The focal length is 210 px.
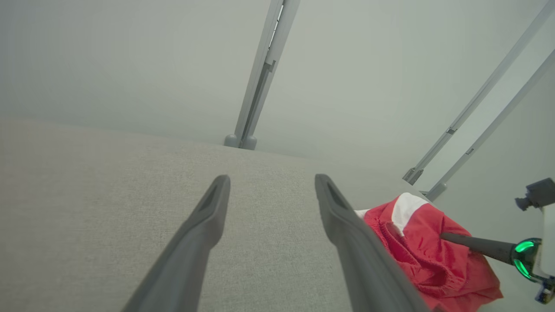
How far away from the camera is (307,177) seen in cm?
40.6

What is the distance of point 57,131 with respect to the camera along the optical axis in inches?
11.50

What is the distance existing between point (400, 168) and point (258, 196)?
3.511ft

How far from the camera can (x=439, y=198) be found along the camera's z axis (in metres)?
1.06

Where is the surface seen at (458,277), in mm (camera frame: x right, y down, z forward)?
(210, 145, 236)

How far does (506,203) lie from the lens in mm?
800

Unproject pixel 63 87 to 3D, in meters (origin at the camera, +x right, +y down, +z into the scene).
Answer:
(-0.514, -0.154, 0.498)

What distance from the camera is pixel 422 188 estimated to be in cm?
115.1

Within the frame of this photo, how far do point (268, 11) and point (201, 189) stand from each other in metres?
0.48

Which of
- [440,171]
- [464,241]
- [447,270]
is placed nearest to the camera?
[447,270]

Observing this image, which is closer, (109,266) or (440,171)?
(109,266)

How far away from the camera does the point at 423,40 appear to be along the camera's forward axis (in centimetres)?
71.8

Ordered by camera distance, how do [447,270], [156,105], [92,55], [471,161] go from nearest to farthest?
1. [447,270]
2. [92,55]
3. [156,105]
4. [471,161]

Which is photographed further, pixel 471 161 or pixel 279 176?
pixel 471 161

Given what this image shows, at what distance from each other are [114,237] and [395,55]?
868 millimetres

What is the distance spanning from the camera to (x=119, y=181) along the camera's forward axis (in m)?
0.25

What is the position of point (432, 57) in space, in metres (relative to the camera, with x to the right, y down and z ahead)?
(0.576, -0.343, 0.771)

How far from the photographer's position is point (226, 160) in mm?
364

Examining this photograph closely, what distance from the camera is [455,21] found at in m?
0.71

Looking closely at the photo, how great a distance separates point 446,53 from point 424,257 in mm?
847

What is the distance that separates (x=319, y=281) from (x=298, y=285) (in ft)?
0.09

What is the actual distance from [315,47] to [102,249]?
0.66m

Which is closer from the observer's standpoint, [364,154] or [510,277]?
[510,277]
